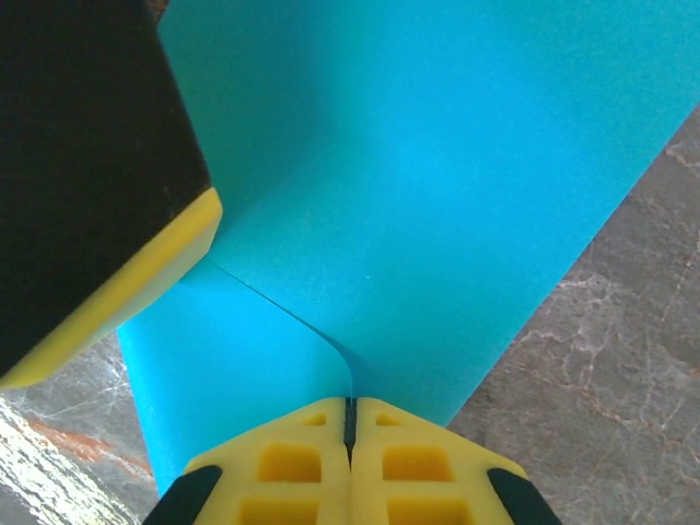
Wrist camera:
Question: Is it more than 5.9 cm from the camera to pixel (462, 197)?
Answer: Yep

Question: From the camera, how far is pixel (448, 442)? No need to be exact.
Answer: 7 cm

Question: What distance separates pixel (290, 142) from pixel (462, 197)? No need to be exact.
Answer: 4 cm

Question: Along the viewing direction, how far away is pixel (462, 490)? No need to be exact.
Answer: 6 cm

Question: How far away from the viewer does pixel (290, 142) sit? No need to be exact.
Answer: 9 cm

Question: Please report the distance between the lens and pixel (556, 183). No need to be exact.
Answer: 9 cm

